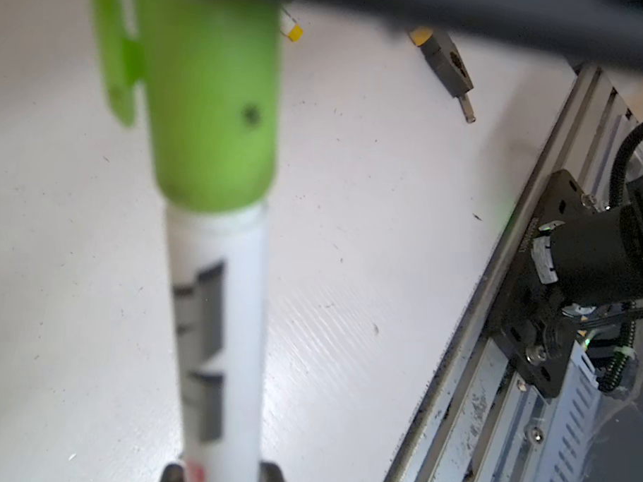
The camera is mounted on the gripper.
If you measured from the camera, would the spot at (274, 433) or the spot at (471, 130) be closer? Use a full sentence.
Comparing how far the spot at (274, 433) and the spot at (471, 130) are from the camera, the nearer is the spot at (274, 433).
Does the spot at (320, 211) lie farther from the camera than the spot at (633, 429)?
Nope
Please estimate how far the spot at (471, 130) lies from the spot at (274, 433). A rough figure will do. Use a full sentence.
Measured in 3D, the distance from the spot at (471, 130) to the spot at (274, 433) is 0.29 meters.
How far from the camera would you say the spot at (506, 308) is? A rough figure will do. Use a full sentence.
Measured from the camera, the spot at (506, 308) is 0.37 meters away.
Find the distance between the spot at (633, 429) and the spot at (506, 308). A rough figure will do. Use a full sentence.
The vector from the spot at (633, 429) to the spot at (506, 308) has a length of 0.16 meters.
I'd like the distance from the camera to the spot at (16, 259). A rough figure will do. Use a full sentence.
Seen from the camera, the spot at (16, 259) lies at a depth of 0.18 meters.
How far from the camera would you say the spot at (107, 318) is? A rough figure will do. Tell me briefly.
The spot at (107, 318) is at a depth of 0.20 meters.
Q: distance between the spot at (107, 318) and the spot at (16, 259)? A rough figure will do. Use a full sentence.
The estimated distance from the spot at (16, 259) to the spot at (107, 318) is 0.05 meters.
